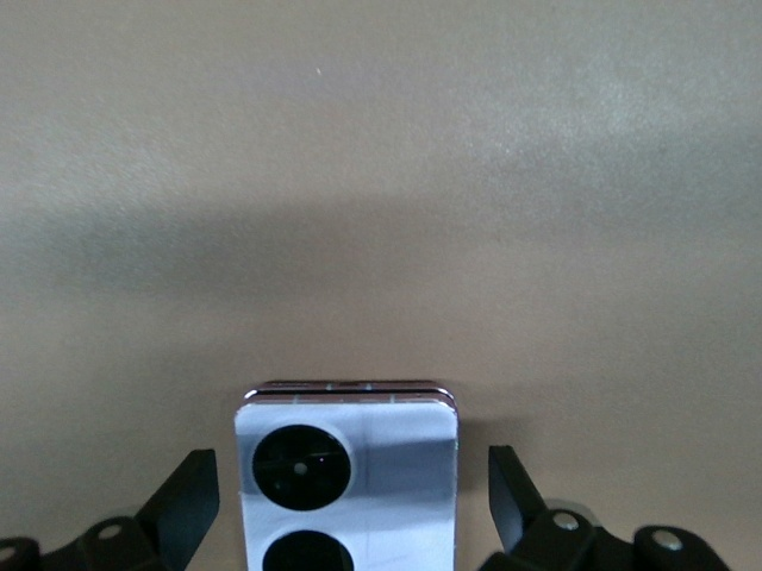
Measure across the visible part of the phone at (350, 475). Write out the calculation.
Real size ~ 7.1 cm
Opposite edges: (239, 475), (456, 475)
Apparent size = 456 - 239 = 217 px
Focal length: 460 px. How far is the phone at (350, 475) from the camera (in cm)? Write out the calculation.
Depth = focal length * real size / apparent size = 460 * 7.1 / 217 = 15.1 cm
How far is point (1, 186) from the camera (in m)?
0.148
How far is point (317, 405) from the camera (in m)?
0.146
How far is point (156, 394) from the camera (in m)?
0.162
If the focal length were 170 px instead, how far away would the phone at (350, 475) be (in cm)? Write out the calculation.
Depth = focal length * real size / apparent size = 170 * 7.1 / 217 = 5.6 cm
